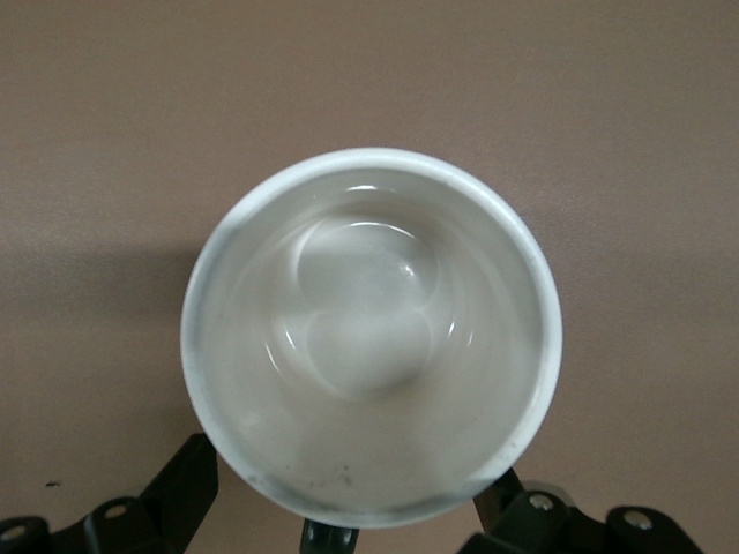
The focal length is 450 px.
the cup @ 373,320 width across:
100mm.
